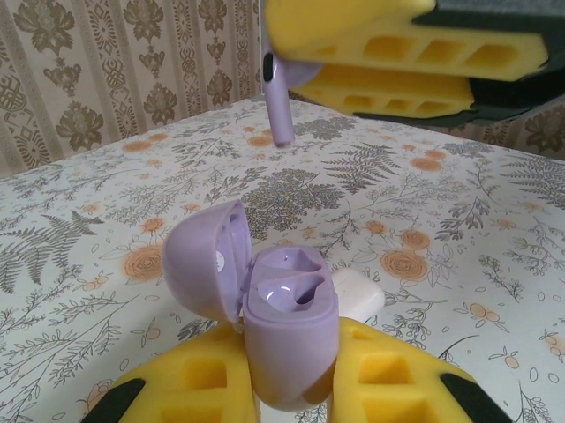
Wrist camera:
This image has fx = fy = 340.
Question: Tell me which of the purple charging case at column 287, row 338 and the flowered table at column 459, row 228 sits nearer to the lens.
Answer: The purple charging case

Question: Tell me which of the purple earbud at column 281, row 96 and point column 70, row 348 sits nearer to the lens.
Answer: The purple earbud at column 281, row 96

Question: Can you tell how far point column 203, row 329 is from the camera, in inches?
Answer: 9.4 in

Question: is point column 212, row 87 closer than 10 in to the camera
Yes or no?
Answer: No

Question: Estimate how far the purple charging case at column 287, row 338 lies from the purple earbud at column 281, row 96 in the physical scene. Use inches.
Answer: 2.4 in

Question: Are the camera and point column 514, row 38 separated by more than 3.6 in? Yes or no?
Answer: No

